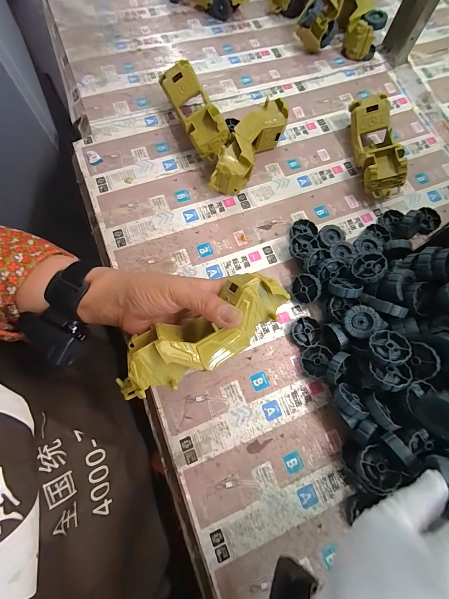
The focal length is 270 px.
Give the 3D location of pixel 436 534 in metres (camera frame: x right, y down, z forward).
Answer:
(0.142, 0.157, 0.184)

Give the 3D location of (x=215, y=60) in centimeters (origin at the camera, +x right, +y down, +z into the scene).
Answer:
(-1.8, -45.0, 51.8)

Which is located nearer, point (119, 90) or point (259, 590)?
point (259, 590)

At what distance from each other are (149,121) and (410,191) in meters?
0.444

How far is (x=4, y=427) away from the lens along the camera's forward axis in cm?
21.1

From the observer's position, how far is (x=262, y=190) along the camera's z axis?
42.9cm

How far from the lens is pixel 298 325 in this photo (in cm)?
35.8

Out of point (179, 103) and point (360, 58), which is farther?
point (360, 58)

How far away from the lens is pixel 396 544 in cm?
18.8

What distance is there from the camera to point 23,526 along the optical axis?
186 millimetres

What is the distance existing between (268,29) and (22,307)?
27.40 inches

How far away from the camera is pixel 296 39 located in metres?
0.549

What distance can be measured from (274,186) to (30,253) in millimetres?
341

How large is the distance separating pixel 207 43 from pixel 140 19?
0.157 meters

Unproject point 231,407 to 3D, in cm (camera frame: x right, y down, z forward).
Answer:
(0.8, 12.9, 32.7)

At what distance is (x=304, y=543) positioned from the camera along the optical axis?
0.291m

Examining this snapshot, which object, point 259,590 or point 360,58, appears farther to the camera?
point 360,58

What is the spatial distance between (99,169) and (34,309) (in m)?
0.255

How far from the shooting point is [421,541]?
184mm

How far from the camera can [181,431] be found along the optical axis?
1.036 ft

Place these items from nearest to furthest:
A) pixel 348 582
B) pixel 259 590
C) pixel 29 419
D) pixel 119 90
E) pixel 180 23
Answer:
pixel 348 582, pixel 29 419, pixel 259 590, pixel 119 90, pixel 180 23

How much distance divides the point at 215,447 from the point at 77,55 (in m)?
0.711

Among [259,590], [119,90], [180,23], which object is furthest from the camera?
[180,23]
